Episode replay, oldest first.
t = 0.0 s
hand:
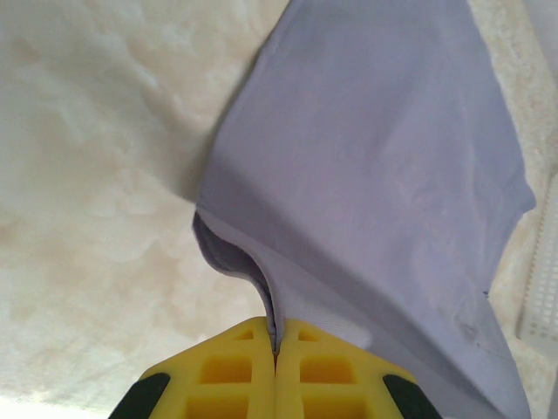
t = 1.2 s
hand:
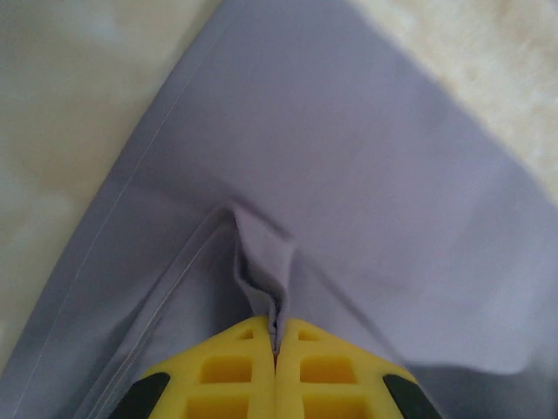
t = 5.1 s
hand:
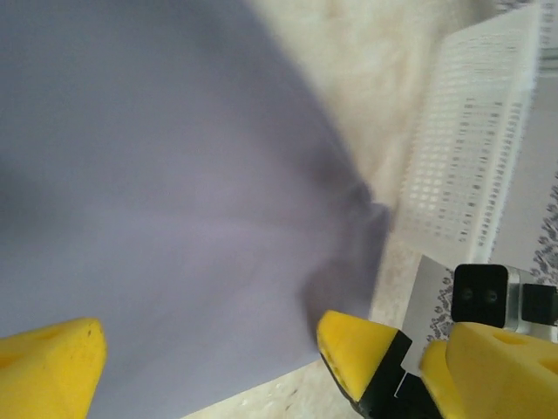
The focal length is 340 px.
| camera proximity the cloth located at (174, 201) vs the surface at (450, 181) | The cloth located at (174, 201) |
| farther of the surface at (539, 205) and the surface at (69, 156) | The surface at (539, 205) |
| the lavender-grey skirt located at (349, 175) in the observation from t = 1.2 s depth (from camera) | 15.5 cm |
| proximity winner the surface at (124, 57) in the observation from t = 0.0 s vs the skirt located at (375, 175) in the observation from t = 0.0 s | The surface at (124, 57) in the observation from t = 0.0 s |
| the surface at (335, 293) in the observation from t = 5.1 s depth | 36.5 cm |
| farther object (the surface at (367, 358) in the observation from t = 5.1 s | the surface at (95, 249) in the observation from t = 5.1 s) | The surface at (367, 358) in the observation from t = 5.1 s |
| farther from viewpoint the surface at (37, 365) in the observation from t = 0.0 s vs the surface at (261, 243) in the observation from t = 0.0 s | The surface at (261, 243) in the observation from t = 0.0 s |
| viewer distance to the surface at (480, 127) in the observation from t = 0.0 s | 39.8 cm |
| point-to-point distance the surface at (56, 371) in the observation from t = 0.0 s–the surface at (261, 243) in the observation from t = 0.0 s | 12.9 cm |
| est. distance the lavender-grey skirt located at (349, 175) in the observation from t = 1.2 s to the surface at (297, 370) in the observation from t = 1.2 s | 10.6 cm |
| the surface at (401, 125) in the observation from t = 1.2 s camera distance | 16.9 cm |
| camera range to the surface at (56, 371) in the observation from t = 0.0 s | 16.5 cm |
